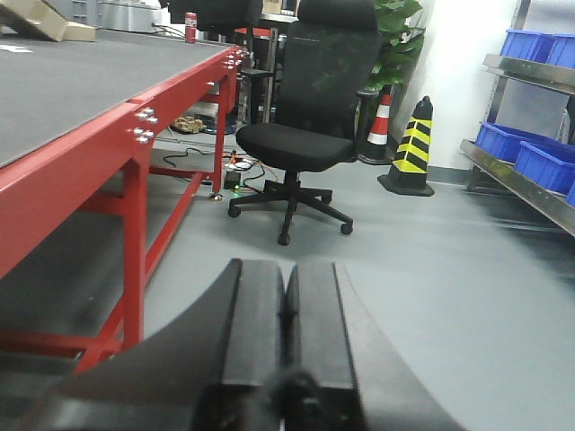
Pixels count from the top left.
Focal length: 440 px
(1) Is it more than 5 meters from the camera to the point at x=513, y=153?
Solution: no
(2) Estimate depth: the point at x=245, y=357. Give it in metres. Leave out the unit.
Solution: 0.08
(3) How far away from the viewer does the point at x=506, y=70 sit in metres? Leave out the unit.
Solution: 2.42
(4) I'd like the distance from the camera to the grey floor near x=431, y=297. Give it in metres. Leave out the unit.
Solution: 1.76
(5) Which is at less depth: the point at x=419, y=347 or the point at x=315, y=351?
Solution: point at x=315, y=351
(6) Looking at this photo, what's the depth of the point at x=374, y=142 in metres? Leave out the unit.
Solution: 3.19
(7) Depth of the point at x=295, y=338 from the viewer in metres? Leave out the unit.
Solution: 0.09
